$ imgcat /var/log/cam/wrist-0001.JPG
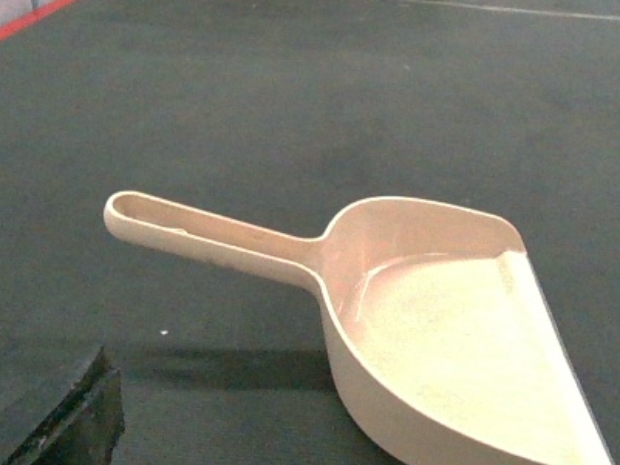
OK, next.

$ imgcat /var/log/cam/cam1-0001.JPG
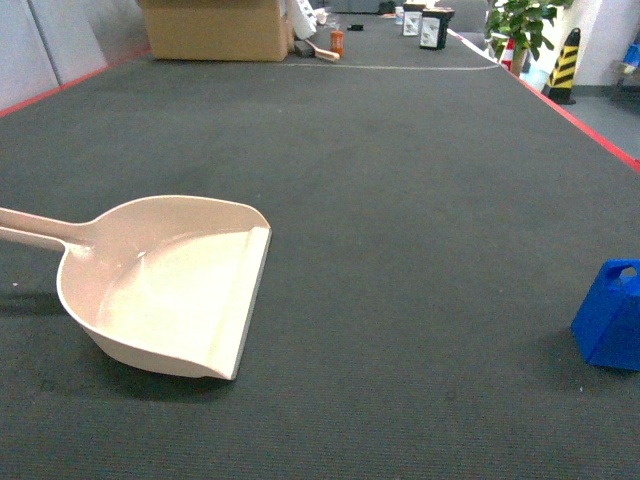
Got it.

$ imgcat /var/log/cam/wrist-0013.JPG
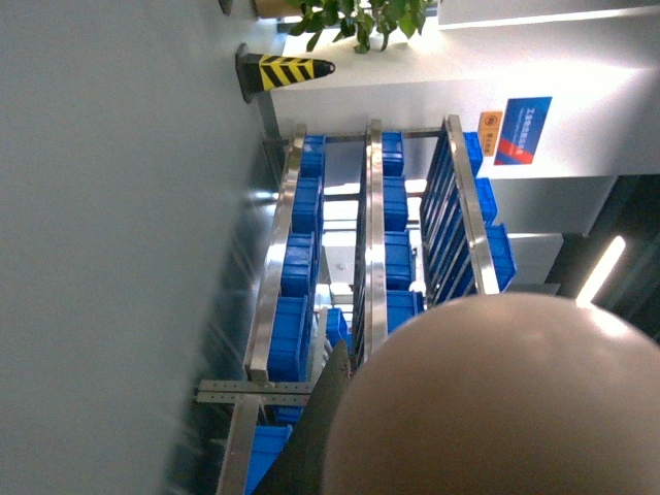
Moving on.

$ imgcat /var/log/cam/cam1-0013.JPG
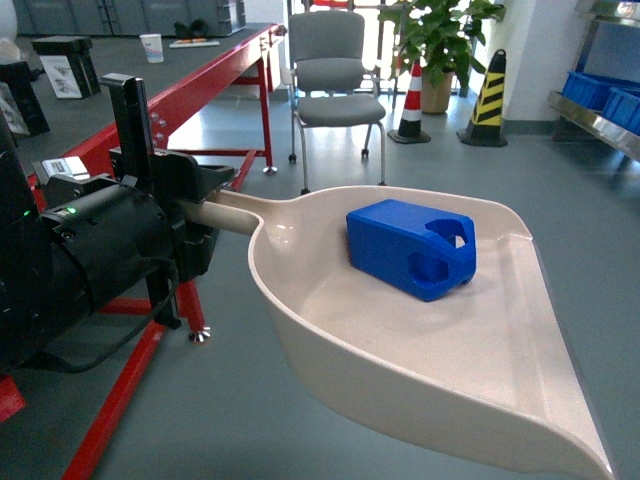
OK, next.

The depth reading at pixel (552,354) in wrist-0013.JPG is 0.08 m.
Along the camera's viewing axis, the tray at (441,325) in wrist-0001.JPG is 0.41 m out.
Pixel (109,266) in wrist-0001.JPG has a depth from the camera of 0.48 m.
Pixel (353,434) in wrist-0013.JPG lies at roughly 0.08 m from the camera.
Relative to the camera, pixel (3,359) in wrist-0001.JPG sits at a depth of 0.38 m.
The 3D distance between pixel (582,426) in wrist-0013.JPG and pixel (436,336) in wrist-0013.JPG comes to 0.03 m.
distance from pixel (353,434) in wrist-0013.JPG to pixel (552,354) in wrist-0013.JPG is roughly 0.04 m
